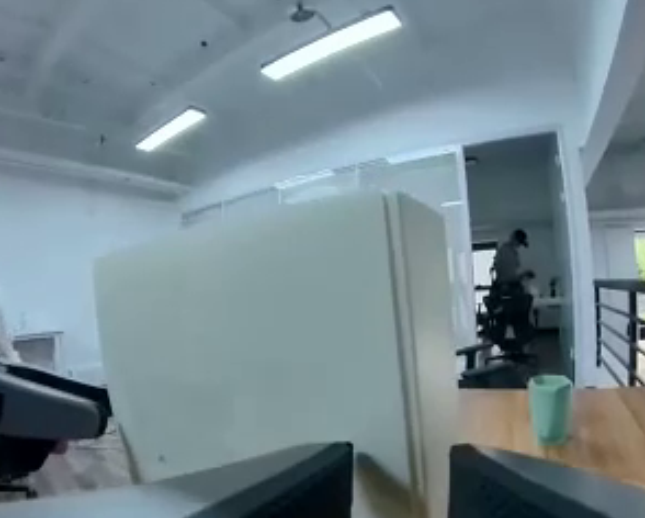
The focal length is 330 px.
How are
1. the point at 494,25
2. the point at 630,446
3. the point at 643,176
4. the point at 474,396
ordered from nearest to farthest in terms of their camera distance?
the point at 630,446, the point at 474,396, the point at 494,25, the point at 643,176

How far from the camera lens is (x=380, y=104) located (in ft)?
10.90

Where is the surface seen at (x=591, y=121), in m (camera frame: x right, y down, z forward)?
(1.868, -1.048, 1.796)

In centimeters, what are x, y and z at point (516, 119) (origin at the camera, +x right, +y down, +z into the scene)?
(167.2, -129.2, 250.8)

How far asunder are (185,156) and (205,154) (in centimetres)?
51.5

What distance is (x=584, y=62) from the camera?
5.726ft

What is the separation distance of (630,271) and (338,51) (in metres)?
5.33

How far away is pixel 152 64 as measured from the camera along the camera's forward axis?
11.370 ft

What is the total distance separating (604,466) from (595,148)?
285.7 centimetres

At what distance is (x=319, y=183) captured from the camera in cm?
372.5

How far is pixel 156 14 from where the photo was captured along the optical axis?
276.5 cm

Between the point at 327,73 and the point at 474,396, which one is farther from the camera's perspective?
the point at 327,73

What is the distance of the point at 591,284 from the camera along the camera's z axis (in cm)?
212.1

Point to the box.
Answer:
(266, 347)

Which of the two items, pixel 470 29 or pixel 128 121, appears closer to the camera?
pixel 470 29

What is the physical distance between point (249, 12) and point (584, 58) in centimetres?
290.0

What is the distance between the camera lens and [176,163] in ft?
16.86

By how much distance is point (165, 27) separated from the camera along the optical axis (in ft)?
9.68
